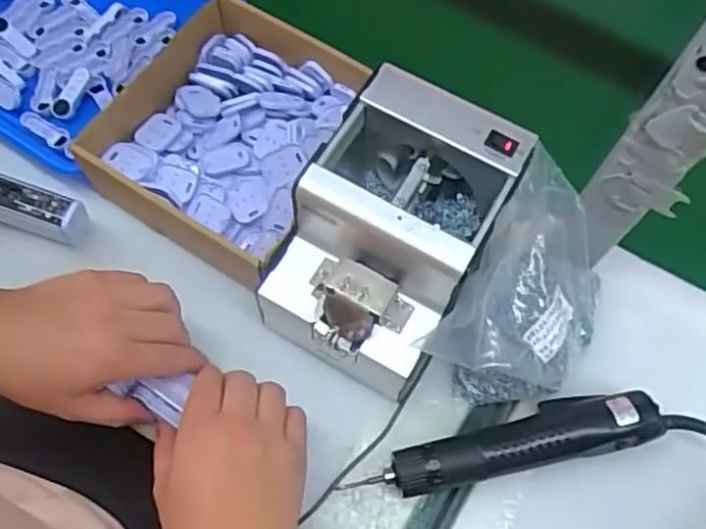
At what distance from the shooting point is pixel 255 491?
1.344 ft

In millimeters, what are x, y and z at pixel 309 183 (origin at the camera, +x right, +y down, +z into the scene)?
(-28, -53, 436)

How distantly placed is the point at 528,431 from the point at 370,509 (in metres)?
0.13

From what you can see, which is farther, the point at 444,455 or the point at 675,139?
the point at 444,455

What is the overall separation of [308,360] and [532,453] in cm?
18.2

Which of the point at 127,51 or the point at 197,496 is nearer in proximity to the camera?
the point at 197,496

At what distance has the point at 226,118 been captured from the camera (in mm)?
592

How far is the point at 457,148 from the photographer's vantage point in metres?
0.45

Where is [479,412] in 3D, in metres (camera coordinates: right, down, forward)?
(0.104, 0.122, 0.550)

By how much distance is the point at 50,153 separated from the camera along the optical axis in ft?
1.89

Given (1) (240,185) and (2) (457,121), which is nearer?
(2) (457,121)

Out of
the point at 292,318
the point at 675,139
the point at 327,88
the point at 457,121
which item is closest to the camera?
the point at 675,139

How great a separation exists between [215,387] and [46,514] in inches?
5.13

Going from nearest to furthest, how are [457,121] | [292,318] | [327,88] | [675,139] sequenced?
1. [675,139]
2. [457,121]
3. [292,318]
4. [327,88]

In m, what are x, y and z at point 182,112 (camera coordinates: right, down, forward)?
(-0.150, -0.135, 0.591)

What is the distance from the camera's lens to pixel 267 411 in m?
0.46

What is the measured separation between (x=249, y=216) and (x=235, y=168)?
54 mm

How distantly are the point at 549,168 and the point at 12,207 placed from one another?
1.355 ft

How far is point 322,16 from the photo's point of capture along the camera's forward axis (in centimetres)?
82.4

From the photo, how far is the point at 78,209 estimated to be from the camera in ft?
1.84

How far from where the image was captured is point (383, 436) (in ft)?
1.67

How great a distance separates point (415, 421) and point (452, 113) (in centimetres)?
23.3

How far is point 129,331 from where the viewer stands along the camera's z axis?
44.8cm
